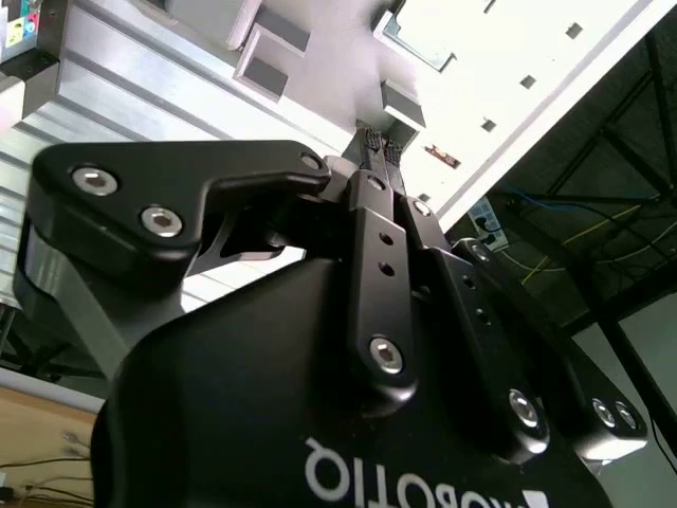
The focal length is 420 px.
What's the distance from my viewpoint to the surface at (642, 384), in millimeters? 1092 millimeters
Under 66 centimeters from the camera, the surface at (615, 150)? no
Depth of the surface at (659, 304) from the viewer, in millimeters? 1124 millimeters
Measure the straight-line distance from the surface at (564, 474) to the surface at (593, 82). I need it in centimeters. 30.5 centimeters
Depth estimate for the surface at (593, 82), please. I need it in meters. 0.297 meters
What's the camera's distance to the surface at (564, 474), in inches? 3.2 inches
